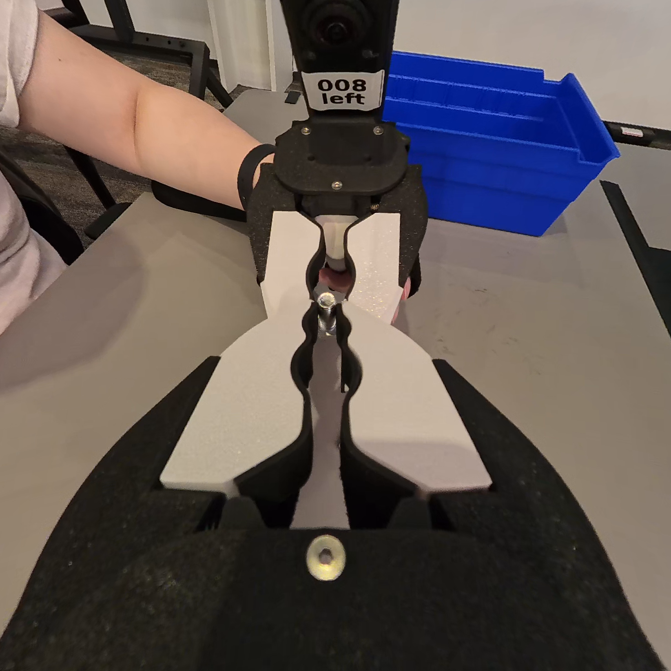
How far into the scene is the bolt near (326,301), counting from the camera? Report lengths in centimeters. 13.2 cm
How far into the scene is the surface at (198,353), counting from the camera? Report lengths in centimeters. 27.1 cm
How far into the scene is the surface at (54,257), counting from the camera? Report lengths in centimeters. 35.9 cm
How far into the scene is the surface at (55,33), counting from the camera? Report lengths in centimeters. 27.0 cm
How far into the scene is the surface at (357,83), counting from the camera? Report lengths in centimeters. 15.4 cm
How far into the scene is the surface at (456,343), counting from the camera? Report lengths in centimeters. 29.5 cm
